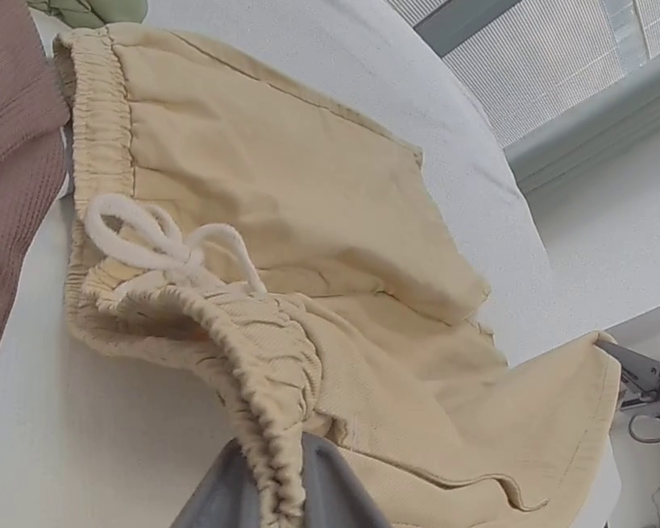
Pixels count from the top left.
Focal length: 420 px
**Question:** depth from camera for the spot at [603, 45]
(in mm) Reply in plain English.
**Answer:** From where the picture was taken, the spot at [603, 45] is about 1457 millimetres away.

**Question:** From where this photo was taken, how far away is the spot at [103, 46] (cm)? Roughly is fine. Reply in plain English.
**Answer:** The spot at [103, 46] is at a depth of 19 centimetres.

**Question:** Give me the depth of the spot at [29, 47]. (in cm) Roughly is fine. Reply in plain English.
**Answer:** The z-distance from the camera to the spot at [29, 47] is 15 centimetres.

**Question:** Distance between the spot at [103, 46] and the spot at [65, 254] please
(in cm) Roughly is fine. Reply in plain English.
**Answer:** From the spot at [103, 46] to the spot at [65, 254] it is 12 centimetres.

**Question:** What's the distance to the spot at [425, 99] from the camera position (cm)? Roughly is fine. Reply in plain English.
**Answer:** Seen from the camera, the spot at [425, 99] lies at a depth of 82 centimetres.

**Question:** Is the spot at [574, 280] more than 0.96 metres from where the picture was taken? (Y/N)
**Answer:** Y

